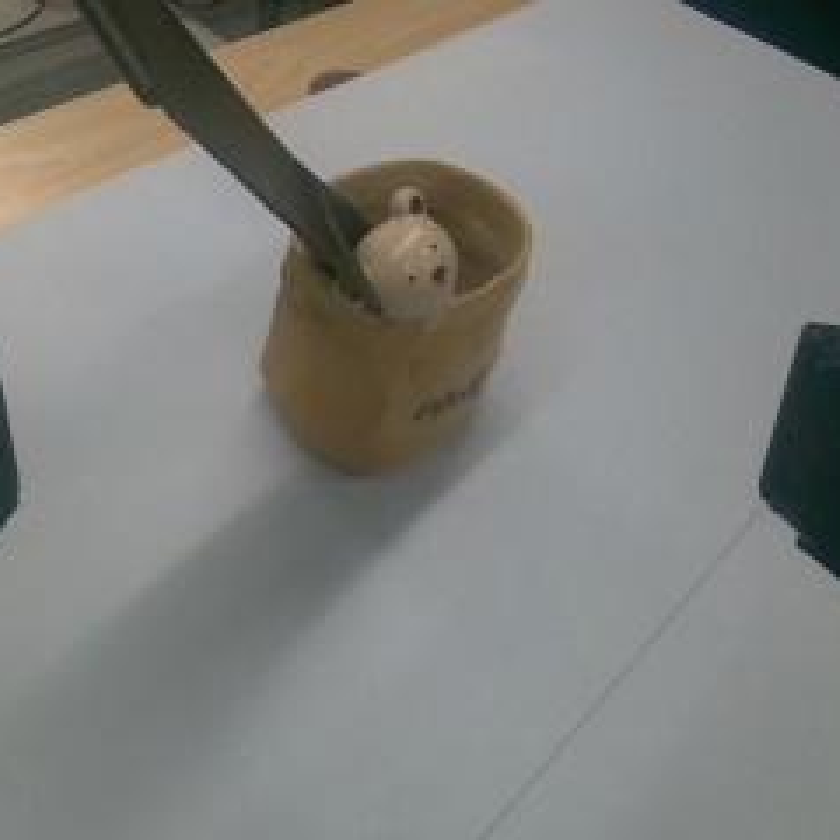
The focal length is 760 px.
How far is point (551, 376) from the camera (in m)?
0.31
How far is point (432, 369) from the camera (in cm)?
23.0
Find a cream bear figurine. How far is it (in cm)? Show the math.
Position in the image: (411, 264)
Edge pixels: (389, 218), (439, 318)
Span in pixels = √((439 − 389)² + (318 − 218)²) = 112 px
True span ≈ 2.9 cm
Depth = focal length × true span ÷ span in pixels = 760 × 2.9 ÷ 112 = 19.7 cm
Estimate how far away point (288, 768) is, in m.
0.21
